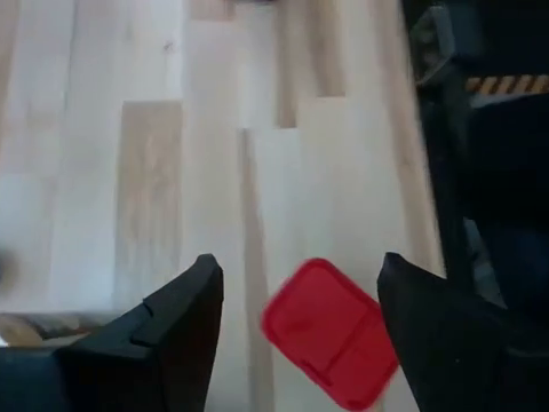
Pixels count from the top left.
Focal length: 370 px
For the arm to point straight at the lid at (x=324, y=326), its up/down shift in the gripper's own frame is 5.7 cm down.
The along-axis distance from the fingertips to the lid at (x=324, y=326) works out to 5.1 cm.
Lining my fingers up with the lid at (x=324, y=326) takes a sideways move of 1.8 cm right.
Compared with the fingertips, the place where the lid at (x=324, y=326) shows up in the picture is lower.
